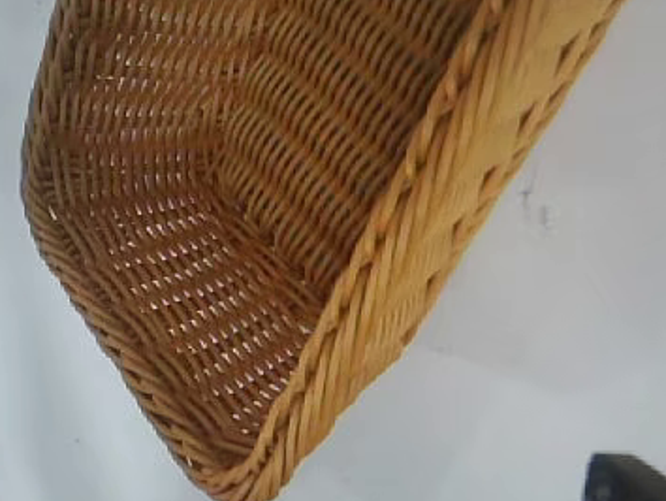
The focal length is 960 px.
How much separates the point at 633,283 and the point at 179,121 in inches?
7.55

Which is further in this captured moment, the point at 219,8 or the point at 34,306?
the point at 34,306

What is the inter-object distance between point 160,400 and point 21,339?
293mm

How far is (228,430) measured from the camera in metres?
0.316

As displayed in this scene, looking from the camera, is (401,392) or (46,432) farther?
(46,432)

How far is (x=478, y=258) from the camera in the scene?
1.090 ft

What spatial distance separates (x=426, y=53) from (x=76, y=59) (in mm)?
127

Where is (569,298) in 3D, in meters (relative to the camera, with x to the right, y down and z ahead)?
(0.074, 0.015, 0.308)

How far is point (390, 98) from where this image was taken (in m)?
0.342

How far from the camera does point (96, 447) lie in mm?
534

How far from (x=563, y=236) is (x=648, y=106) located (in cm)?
4.7

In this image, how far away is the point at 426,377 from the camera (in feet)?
1.160

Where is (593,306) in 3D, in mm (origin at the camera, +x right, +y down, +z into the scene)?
(80, 17, 302)

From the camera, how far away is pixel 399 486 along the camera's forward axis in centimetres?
36.9

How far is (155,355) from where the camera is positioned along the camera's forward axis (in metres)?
0.344

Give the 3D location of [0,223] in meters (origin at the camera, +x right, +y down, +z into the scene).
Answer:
(-0.208, -0.017, 0.596)

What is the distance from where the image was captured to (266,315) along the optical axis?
1.216 feet

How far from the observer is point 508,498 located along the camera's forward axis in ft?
1.093

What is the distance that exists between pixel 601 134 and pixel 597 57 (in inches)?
0.91

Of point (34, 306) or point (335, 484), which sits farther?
point (34, 306)

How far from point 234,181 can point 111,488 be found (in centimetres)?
21.8
